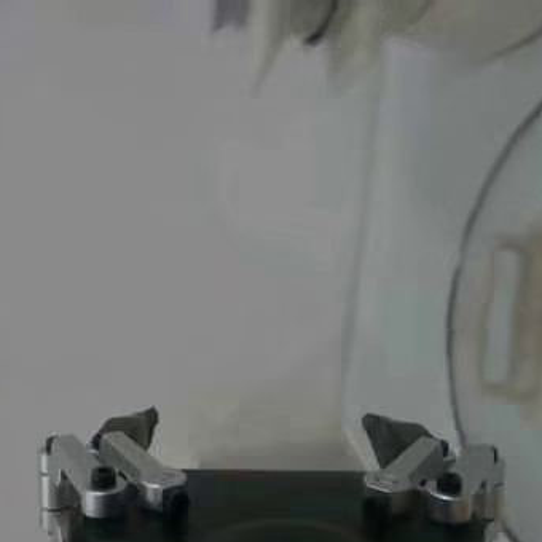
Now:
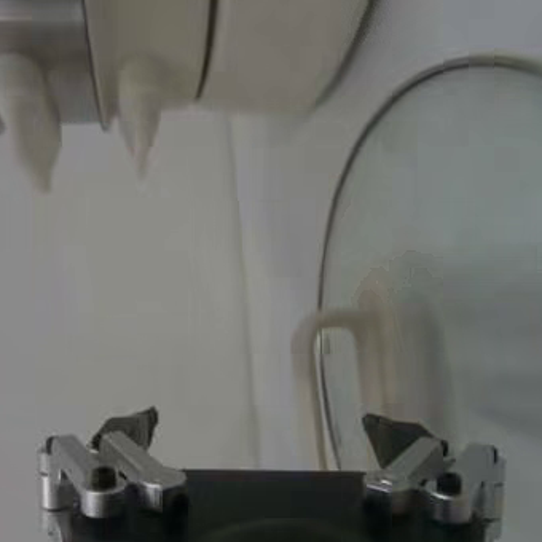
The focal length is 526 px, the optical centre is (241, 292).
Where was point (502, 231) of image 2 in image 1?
out of view
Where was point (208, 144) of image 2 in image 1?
[359, 70]
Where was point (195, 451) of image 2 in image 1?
[288, 356]
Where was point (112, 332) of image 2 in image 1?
[236, 234]
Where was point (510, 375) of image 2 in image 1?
out of view
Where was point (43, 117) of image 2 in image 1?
[289, 22]
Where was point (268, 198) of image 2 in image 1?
[421, 133]
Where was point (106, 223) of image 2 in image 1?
[249, 132]
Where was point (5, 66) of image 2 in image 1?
out of view
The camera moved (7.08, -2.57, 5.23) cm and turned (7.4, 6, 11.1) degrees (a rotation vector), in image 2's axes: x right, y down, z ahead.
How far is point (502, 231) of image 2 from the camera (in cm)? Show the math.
Match in image 1: out of view, so can't triangulate
Depth ≈ 20.7 cm
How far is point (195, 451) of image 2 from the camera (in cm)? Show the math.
Match in image 1: (288, 356)
Lens distortion: small
Corrected for the turn = (288, 356) rotated by (-7.4, -6, -11.1) degrees = (252, 420)
Disparity in x = 252 − 195 = 57 px
Pixels from centre = 252 − 241 = 11 px
Depth = (focal length × move right − pixels from centre × move ahead) ÷ disparity = (526 × 7.08 − 11 × 5.23) ÷ 57 = (3724.08 − 57.53) ÷ 57 = 3666.55 ÷ 57 = 64.3 cm
